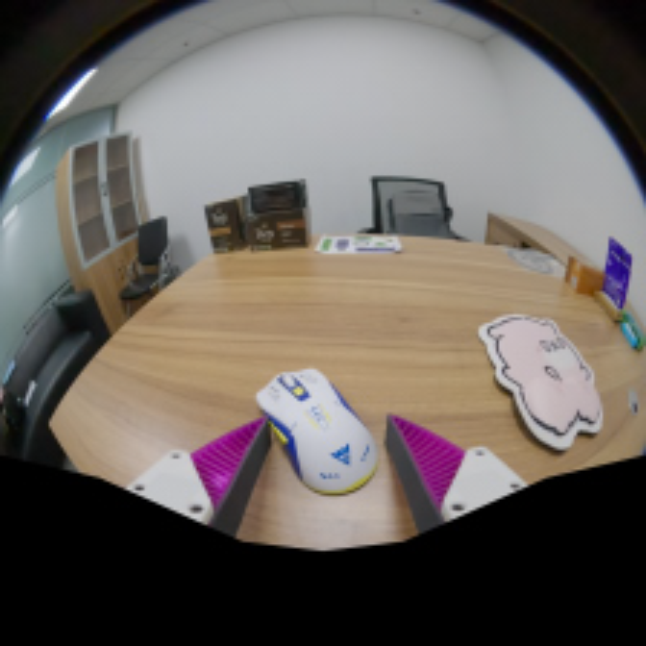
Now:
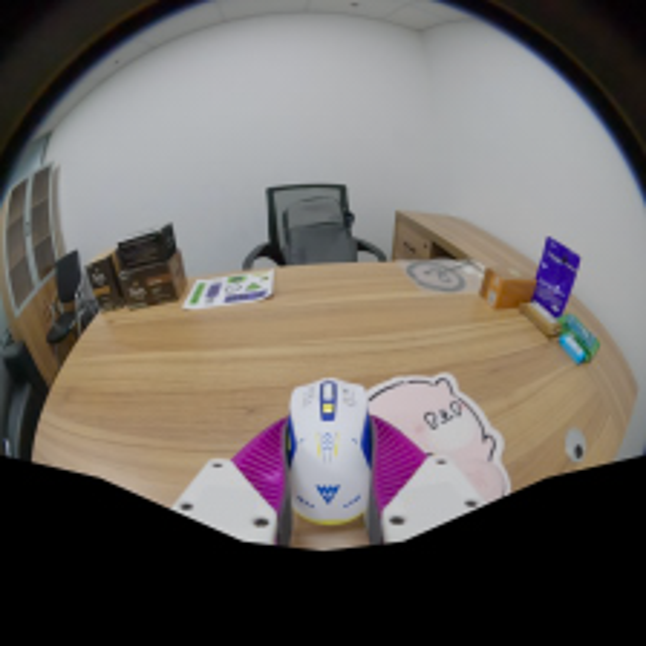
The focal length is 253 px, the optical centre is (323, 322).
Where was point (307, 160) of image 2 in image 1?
[405, 156]
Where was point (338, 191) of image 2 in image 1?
[437, 188]
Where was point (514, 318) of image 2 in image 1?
[590, 302]
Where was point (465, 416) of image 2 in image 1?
[567, 350]
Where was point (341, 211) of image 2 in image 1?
[441, 205]
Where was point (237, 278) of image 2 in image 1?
[363, 237]
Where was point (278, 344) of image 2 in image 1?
[416, 281]
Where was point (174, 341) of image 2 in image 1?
[311, 272]
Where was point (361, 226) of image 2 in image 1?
[455, 225]
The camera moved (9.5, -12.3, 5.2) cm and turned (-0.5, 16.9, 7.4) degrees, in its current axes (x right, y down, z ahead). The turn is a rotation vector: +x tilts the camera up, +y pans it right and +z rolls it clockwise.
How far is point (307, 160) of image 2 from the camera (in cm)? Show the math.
In image 1: (405, 156)
Lens distortion: too large to triangulate
Depth by eye ≈ 140.7 cm
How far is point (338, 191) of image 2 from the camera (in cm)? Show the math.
In image 1: (437, 188)
Lens distortion: too large to triangulate
Depth by eye ≈ 124.1 cm
